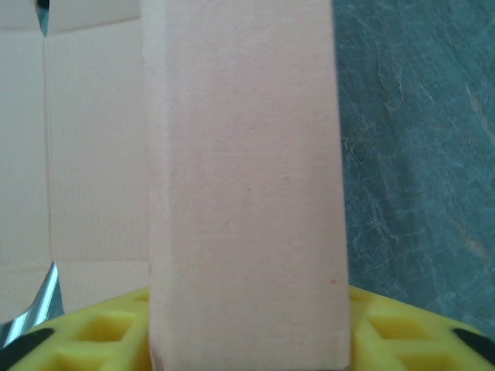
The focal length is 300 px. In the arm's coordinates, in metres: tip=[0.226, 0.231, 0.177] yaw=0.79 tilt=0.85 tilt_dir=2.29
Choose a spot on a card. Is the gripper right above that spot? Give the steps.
Card: pixel (244, 186)
Going straight down, the gripper lands at: (251, 296)
Gap right in the picture ≈ -0.006 m
Gap up in the picture ≈ 0.020 m
Picture right, in the arm's axes = (cos(yaw), sin(yaw)) = (cos(0.79), sin(0.79)) = (0.704, 0.710)
Picture up, in the arm's axes = (-sin(yaw), cos(yaw)) = (-0.710, 0.704)
Move = gap right · picture right + gap up · picture up = -0.006 · (0.704, 0.710) + 0.020 · (-0.710, 0.704) = (-0.018, 0.010) m
Goal = tip + move = (0.226, 0.231) + (-0.018, 0.010) = (0.208, 0.241) m
Length of the move = √((-0.018)² + 0.010²) = 0.021 m
Lined up (within 0.02 m)? 0.021 ≥ 0.02, so no
